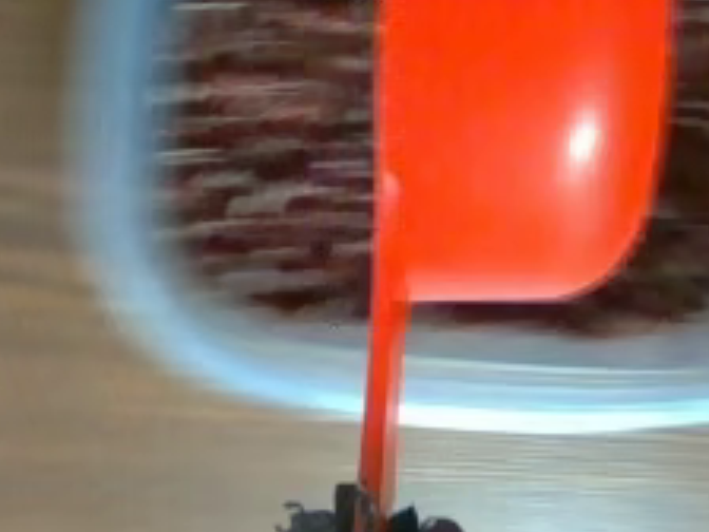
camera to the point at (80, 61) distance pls 10.0 in
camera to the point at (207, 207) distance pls 8.2 in
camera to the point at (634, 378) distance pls 8.3 in
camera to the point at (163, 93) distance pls 7.8 in
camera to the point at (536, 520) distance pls 11.2 in
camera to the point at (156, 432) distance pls 10.4 in
